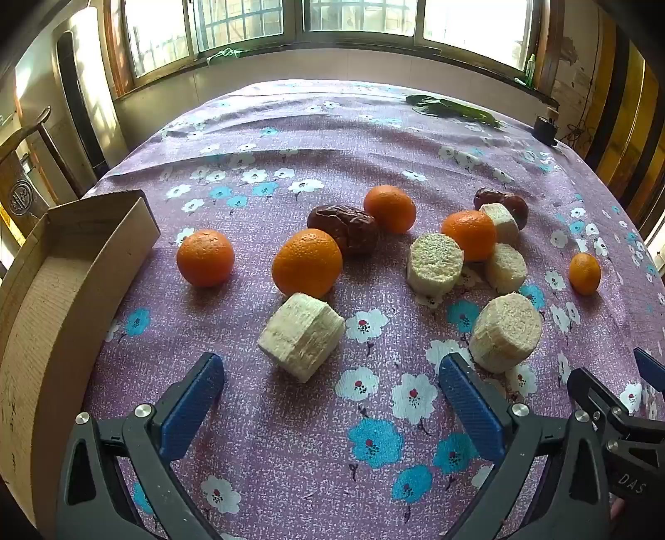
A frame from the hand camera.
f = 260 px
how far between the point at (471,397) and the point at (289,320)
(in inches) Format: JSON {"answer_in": 3.0}
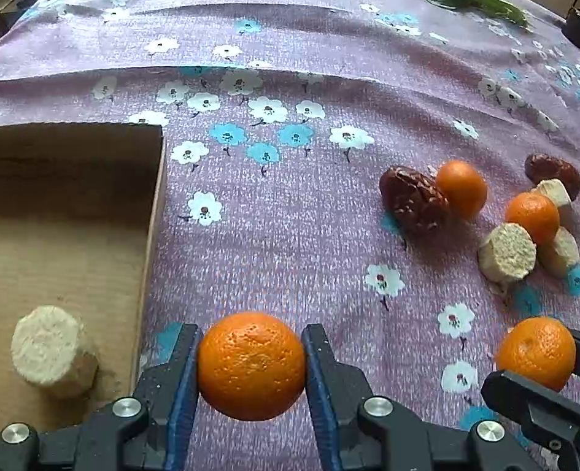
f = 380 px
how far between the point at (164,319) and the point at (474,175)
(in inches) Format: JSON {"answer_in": 7.1}
